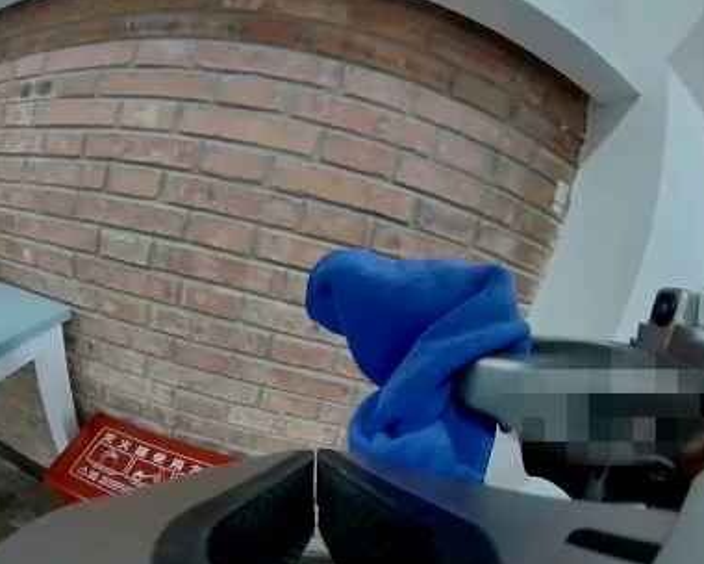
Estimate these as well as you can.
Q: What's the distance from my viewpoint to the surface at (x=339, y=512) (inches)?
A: About 3.2 inches from the camera.
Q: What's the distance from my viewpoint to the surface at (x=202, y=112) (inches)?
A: About 15.8 inches from the camera.
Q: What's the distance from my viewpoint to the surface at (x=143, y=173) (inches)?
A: About 15.9 inches from the camera.
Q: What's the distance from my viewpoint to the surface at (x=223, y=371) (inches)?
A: About 19.4 inches from the camera.
